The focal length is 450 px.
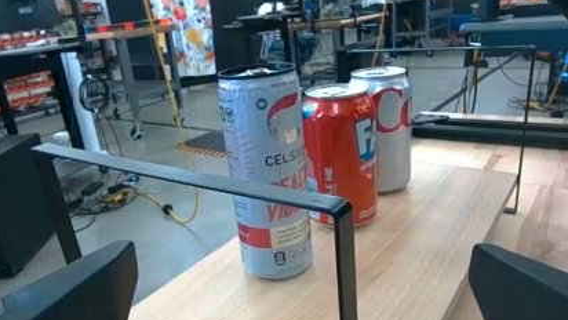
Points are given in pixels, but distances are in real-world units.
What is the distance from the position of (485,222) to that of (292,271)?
17.3cm

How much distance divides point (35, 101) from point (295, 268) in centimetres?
470.3

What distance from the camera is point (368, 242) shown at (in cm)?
37.3

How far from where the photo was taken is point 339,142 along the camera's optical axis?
0.38 meters

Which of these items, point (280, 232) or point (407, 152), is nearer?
point (280, 232)

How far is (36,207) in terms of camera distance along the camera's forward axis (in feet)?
8.31

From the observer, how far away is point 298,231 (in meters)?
0.35

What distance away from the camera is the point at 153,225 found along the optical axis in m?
2.72

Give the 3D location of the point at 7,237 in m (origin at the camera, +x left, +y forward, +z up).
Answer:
(1.462, 2.267, -0.411)

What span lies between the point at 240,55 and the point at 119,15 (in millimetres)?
1163

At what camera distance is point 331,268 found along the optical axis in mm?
343

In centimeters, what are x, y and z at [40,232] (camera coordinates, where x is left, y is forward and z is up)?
(143.2, 253.8, -42.5)

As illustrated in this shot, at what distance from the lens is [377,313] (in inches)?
11.32

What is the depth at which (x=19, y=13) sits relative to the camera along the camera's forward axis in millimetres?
2624

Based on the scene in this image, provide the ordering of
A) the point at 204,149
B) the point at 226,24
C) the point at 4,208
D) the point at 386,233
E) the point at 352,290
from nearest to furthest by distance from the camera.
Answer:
1. the point at 352,290
2. the point at 386,233
3. the point at 4,208
4. the point at 204,149
5. the point at 226,24

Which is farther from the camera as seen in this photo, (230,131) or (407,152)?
(407,152)

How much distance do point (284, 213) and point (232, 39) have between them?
165.75 inches

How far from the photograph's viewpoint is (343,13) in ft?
14.72

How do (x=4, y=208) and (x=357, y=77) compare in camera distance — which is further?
(x=4, y=208)

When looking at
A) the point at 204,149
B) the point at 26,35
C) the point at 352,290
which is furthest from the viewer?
the point at 204,149

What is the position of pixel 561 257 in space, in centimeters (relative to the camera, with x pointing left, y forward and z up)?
(-25.3, 41.2, -8.9)

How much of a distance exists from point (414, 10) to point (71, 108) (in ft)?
10.63

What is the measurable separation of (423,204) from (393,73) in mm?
131
